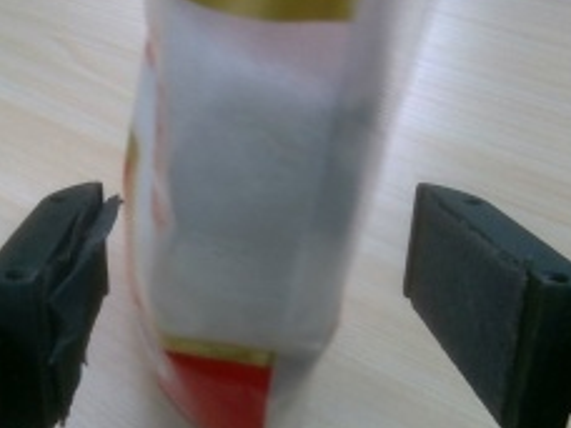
The spot at pixel x=28, y=414 has a depth from the camera of 0.069 metres.
Measured point to point, the spot at pixel x=442, y=106 and the spot at pixel x=48, y=76 are 0.226 metres apart.
The camera is separated from the spot at pixel x=51, y=3 by 0.352 metres.
The estimated depth of the spot at pixel x=316, y=354 from the camera is 0.112 metres.
